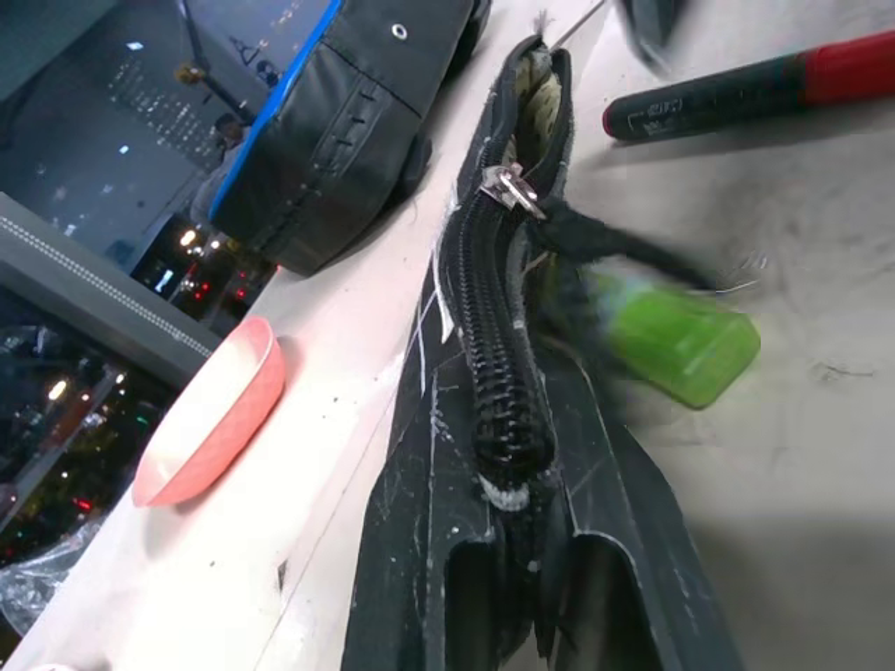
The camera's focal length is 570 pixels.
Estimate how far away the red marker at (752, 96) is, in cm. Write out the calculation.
Actual size ≈ 1.8 cm
Opposite edges: (746, 66), (757, 119)
Size in the image = √((757 − 746)² + (119 − 66)²) = 54 px
Depth = focal length × actual size ÷ size in the image = 570 × 1.8 ÷ 54 = 19.0 cm
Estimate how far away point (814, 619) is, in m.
0.095
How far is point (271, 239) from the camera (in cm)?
47.4
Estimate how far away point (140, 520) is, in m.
0.443
